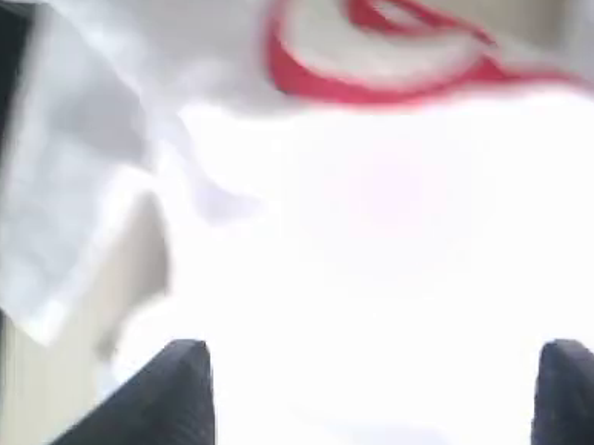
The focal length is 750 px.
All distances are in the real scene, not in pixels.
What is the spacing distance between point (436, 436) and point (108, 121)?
174 mm

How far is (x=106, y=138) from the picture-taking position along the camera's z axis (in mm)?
305

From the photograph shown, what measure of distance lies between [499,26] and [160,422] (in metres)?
0.26

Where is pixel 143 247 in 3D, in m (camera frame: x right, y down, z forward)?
(-0.059, 0.010, 0.304)

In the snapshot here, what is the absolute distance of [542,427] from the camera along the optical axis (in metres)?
0.11

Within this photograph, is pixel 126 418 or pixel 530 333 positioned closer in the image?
pixel 126 418

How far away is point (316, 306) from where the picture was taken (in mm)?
272

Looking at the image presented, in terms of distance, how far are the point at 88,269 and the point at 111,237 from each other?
15 mm

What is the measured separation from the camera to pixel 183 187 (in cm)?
26.6

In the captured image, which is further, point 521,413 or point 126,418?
point 521,413

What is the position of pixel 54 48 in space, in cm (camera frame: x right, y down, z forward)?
(-9.5, -6.9, 30.9)

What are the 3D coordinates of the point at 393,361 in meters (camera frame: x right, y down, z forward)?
(0.035, 0.050, 0.273)

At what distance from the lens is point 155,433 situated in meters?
0.09

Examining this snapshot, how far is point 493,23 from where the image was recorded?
30.8 centimetres

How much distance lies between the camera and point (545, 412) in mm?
111

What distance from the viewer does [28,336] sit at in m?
0.30

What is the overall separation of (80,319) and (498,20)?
0.21m

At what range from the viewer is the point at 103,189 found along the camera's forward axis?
0.30 meters

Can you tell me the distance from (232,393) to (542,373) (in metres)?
0.18

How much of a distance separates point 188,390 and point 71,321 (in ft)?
0.69
